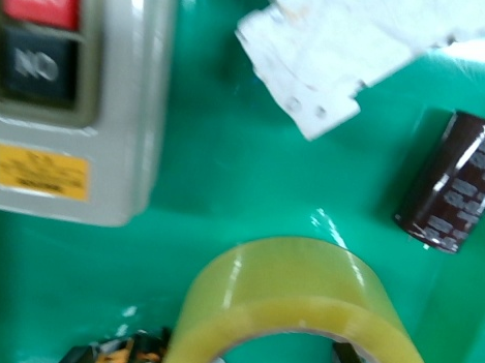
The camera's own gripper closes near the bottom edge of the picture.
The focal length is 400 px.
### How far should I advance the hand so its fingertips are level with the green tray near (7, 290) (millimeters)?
Roughly 38 mm.

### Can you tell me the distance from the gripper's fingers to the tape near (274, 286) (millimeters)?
Roughly 39 mm.

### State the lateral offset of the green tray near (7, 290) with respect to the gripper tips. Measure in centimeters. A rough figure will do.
11 cm to the left.

